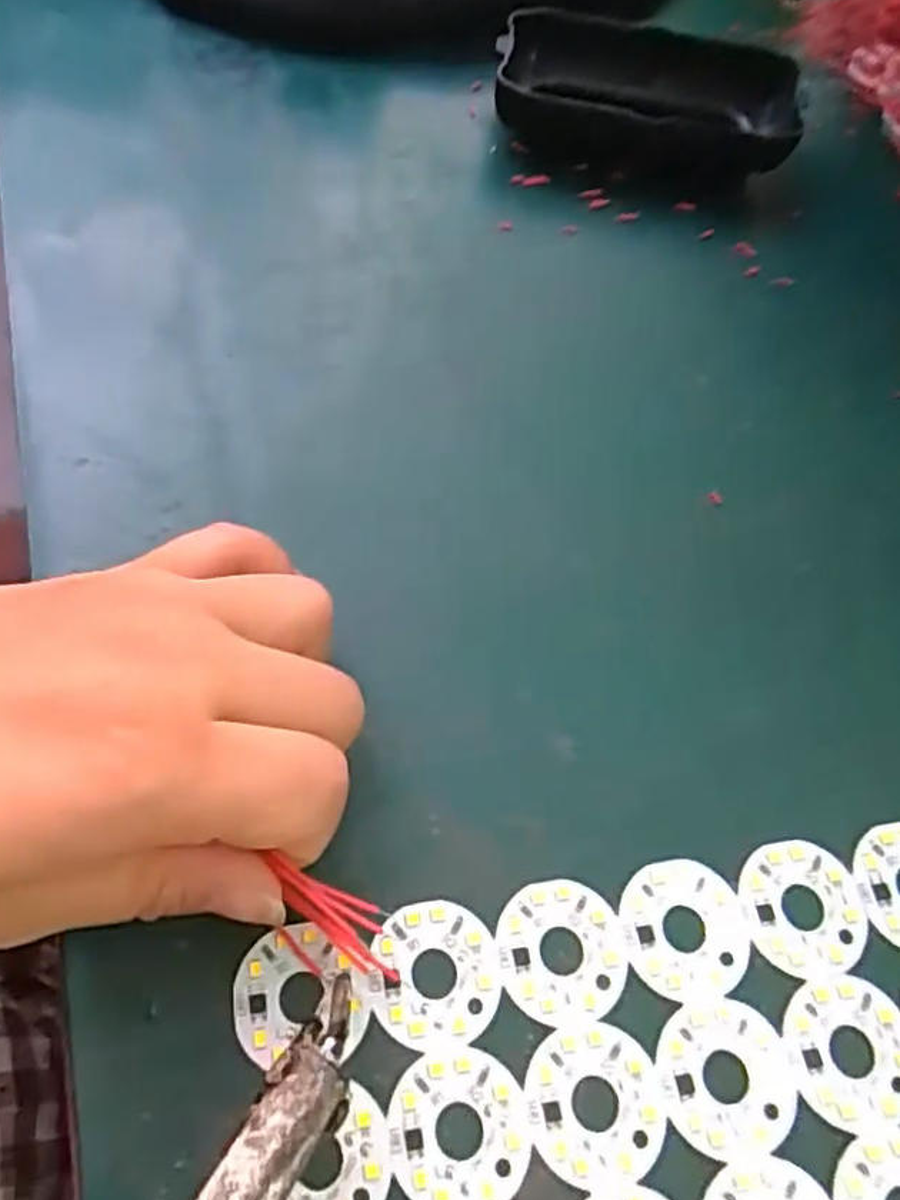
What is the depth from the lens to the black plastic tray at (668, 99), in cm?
31.6
